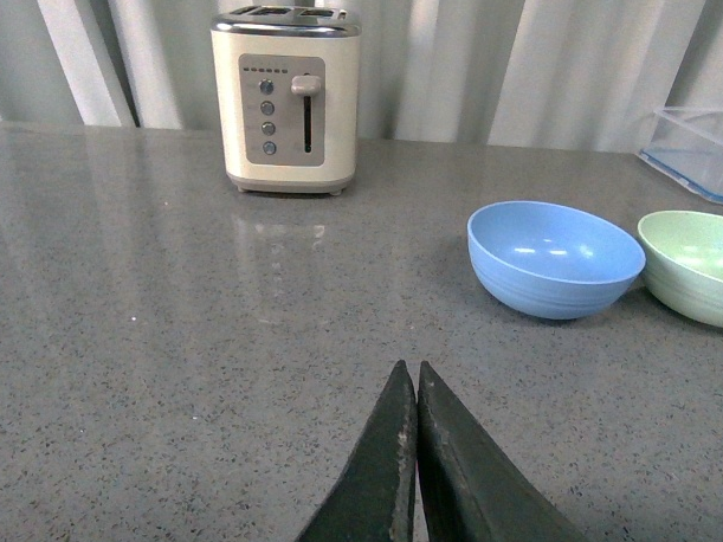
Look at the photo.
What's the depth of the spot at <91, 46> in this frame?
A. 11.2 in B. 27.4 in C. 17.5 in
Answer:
B
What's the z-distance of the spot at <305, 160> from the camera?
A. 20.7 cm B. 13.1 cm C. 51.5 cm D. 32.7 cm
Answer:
C
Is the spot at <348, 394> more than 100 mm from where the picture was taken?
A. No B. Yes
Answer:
B
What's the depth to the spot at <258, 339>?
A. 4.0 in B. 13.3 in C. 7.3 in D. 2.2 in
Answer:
B
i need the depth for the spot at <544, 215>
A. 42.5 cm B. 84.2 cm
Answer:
A
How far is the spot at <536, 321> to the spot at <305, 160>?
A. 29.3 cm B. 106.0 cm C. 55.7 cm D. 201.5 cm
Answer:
A
